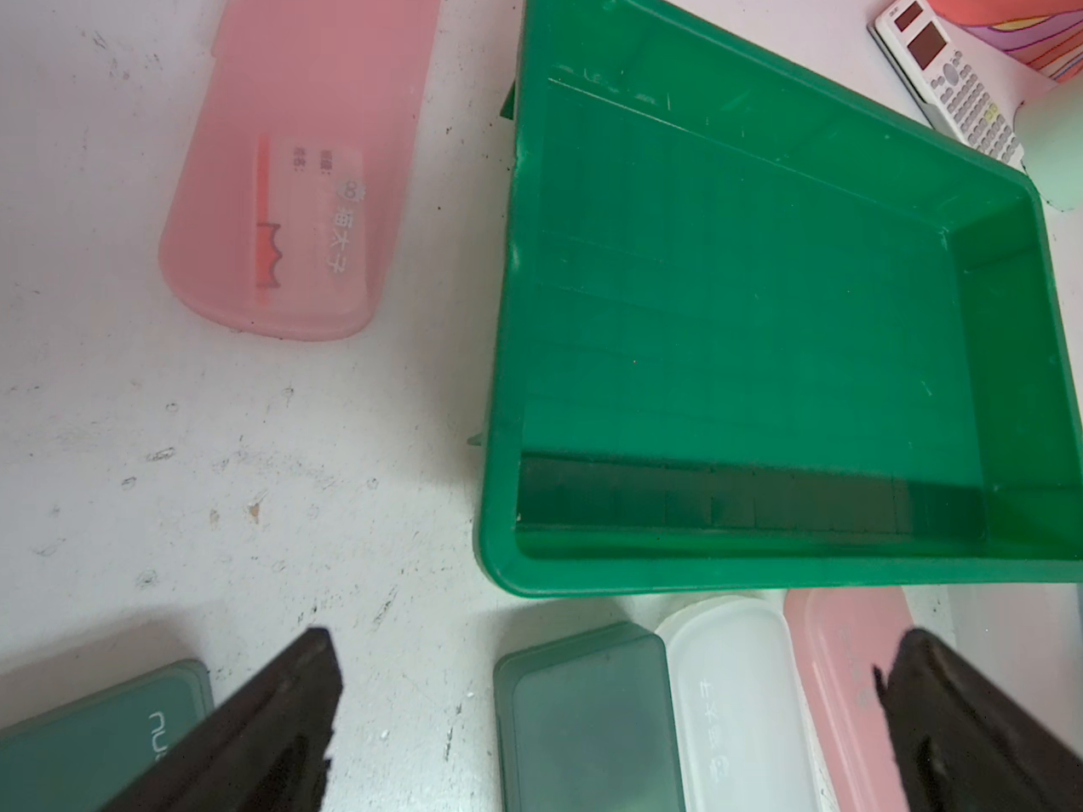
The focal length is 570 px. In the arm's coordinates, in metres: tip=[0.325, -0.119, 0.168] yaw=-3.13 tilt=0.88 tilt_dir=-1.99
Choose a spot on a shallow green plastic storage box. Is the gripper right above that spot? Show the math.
Shallow green plastic storage box: pixel (782, 398)
Going straight down, the gripper lands at: (434, 588)
Error right in the picture ≈ 0.182 m
Error up in the picture ≈ 0.087 m
Picture right, in the arm's axes = (cos(yaw), sin(yaw)) = (cos(-3.13), sin(-3.13)) = (-1.000, -0.012)
Picture up, in the arm's axes = (-sin(yaw), cos(yaw)) = (0.012, -1.000)
Move = error right × picture right + error up × picture up = 0.182 × (-1.000, -0.012) + 0.087 × (0.012, -1.000) = (-0.181, -0.089) m
New position = tip + move = (0.325, -0.119) + (-0.181, -0.089) = (0.144, -0.208) m
Distance to move = √((-0.181)² + (-0.089)²) = 0.202 m
Lined up (within 0.02 m)? 0.202 ≥ 0.02, so no
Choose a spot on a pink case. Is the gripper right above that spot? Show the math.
Pink case: pixel (288, 203)
Going straight down, the gripper lands at: (434, 588)
Error right in the picture ≈ -0.070 m
Error up in the picture ≈ 0.133 m
Picture right, in the arm's axes = (cos(yaw), sin(yaw)) = (cos(-3.13), sin(-3.13)) = (-1.000, -0.012)
Picture up, in the arm's axes = (-sin(yaw), cos(yaw)) = (0.012, -1.000)
Move = error right × picture right + error up × picture up = -0.070 × (-1.000, -0.012) + 0.133 × (0.012, -1.000) = (0.072, -0.132) m
New position = tip + move = (0.325, -0.119) + (0.072, -0.132) = (0.397, -0.251) m
Distance to move = √(0.072² + (-0.132)²) = 0.150 m
Lined up (within 0.02 m)? 0.150 ≥ 0.02, so no
